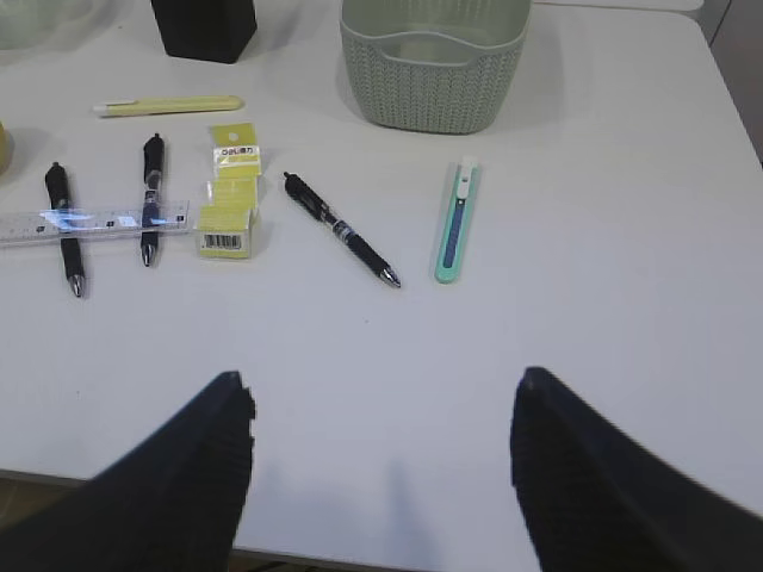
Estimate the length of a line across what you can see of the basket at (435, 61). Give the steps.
True size ≈ 13.7 cm
Edges: (346, 67), (516, 67)
Apparent size = 516 - 346 = 170 px
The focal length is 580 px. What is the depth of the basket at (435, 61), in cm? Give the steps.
Depth = focal length · true size / apparent size = 580 · 13.7 / 170 = 46.7 cm
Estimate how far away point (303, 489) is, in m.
0.33
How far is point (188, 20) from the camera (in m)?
0.56
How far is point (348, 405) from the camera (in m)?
0.36
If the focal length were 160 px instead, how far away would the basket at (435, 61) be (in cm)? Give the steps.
Depth = focal length · true size / apparent size = 160 · 13.7 / 170 = 12.9 cm
